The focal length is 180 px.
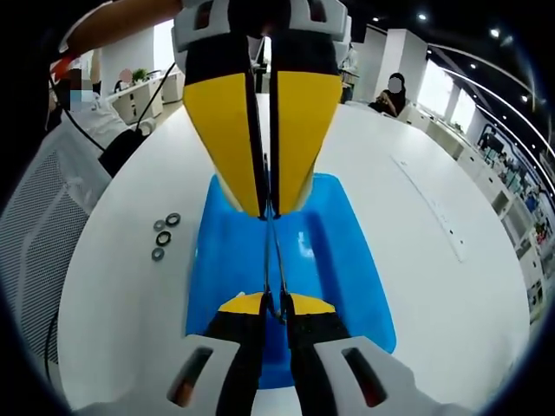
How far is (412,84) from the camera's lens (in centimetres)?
251.8

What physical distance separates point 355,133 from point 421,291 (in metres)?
0.411

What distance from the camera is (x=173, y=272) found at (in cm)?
14.3

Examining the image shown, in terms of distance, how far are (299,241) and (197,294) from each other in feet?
0.370

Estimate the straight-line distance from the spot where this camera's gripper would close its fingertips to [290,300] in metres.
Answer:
0.034

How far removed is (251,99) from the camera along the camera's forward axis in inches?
1.89

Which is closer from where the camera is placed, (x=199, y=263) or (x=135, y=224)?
(x=199, y=263)

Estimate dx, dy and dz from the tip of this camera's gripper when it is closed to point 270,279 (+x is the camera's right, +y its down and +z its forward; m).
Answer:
(-0.012, -0.003, 0.026)

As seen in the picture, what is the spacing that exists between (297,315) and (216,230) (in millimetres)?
109

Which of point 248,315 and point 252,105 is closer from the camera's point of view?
point 252,105

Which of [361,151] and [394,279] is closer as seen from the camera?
[394,279]

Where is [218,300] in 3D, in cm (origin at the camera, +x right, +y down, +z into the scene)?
(-5.0, 7.2, 13.1)

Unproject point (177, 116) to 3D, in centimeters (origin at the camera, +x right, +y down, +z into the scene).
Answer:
(-29.4, -27.5, 41.7)

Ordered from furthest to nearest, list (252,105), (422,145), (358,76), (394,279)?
(358,76) → (422,145) → (394,279) → (252,105)

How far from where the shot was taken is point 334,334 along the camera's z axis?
0.206ft

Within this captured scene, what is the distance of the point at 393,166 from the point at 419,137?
1.779 feet

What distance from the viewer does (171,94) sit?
9.450ft

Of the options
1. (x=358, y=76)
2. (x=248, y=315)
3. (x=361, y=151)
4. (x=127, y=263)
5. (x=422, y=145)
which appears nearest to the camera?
(x=248, y=315)

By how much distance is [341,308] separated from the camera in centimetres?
13.3

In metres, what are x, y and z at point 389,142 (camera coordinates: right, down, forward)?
(0.318, -0.201, 0.434)

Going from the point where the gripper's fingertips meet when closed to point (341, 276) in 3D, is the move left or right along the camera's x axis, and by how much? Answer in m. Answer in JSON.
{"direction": "right", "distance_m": 0.049}

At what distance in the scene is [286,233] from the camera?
187 millimetres

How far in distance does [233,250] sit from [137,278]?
4.15 inches

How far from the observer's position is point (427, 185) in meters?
0.307

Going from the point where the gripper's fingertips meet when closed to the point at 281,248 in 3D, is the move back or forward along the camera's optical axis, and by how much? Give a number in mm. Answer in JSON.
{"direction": "forward", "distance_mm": 49}

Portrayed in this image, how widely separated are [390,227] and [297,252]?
13.7 centimetres

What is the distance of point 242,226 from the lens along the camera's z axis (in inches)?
7.32
